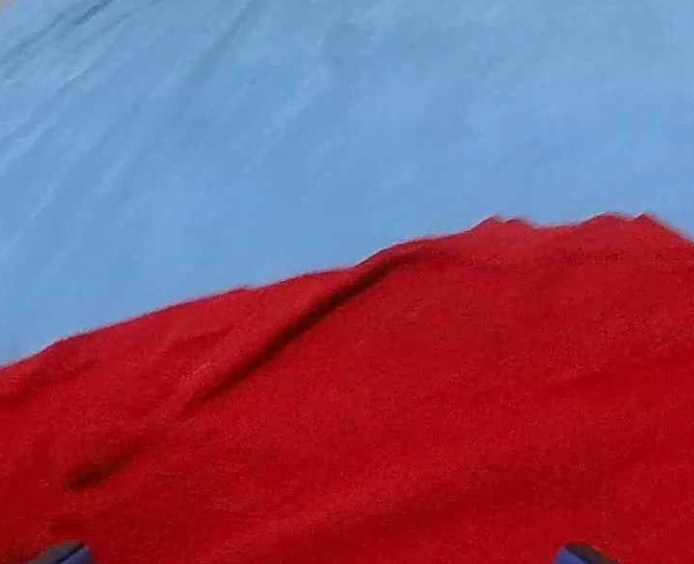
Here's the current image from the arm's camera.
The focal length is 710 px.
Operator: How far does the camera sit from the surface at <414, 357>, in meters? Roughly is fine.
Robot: approx. 0.28 m
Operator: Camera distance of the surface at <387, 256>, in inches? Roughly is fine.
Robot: approx. 13 in
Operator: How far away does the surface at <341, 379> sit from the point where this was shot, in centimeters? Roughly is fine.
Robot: approx. 27 cm
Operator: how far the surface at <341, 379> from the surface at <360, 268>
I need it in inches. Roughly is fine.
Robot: approx. 3 in
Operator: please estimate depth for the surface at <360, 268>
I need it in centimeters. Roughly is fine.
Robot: approx. 32 cm
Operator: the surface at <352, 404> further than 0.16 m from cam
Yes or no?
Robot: yes
